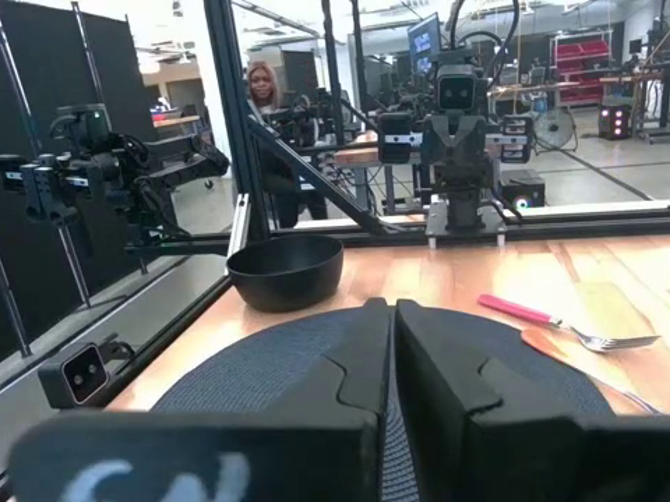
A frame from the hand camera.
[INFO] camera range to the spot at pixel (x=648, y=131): 11 feet
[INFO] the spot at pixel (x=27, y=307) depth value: 6 feet
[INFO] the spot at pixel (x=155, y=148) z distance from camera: 3 feet
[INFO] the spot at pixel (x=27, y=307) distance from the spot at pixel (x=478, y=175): 6 feet
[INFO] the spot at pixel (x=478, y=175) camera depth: 2 feet
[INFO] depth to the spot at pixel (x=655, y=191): 8 feet
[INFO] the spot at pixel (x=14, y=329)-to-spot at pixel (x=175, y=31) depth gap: 6 feet
